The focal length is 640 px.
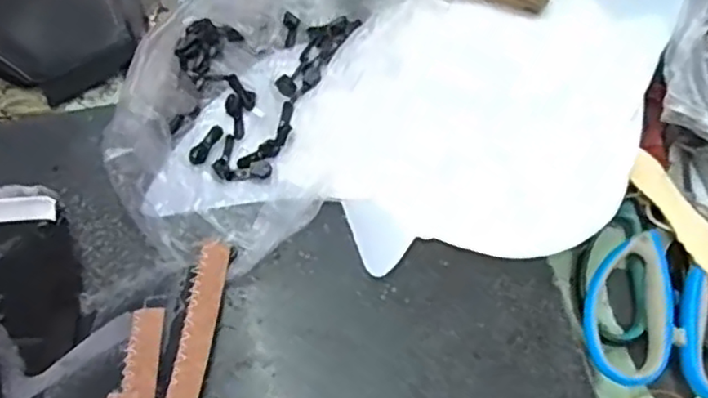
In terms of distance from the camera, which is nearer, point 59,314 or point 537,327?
point 59,314

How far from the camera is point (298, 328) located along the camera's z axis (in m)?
0.36

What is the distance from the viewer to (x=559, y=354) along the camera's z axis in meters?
0.37

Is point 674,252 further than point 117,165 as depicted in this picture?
Yes

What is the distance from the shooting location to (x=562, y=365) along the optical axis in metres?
0.36

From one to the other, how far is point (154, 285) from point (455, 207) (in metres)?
0.18

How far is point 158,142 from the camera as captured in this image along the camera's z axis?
37.2 cm

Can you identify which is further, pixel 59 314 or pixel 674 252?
pixel 674 252

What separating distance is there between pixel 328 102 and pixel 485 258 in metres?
0.13

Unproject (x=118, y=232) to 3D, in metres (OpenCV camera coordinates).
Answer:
(-0.140, 0.020, 0.369)

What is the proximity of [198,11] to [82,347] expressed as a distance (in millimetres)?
195

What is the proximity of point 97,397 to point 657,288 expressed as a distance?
31.8 centimetres

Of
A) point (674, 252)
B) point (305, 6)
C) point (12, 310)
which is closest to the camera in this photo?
point (12, 310)

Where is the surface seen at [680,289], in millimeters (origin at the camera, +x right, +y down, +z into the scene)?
(193, 56, 403)

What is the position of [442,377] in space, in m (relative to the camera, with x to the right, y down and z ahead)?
(0.048, 0.100, 0.358)

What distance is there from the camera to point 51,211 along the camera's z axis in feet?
1.08

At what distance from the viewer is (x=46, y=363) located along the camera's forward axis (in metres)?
0.32

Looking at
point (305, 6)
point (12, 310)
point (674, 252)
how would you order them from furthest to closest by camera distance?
point (674, 252), point (305, 6), point (12, 310)

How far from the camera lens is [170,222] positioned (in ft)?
1.21

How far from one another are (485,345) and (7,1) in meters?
0.38

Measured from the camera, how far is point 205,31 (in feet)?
1.35

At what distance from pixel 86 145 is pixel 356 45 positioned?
6.82 inches

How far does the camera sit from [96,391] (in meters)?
0.30
